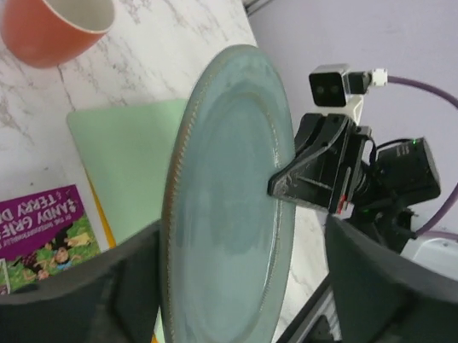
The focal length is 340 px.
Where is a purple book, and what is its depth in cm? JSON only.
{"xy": [32, 236], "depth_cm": 29.9}
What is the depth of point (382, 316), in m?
0.076
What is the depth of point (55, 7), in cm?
34.4
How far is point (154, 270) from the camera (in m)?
0.116
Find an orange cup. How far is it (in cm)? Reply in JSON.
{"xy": [56, 16], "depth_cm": 28.9}
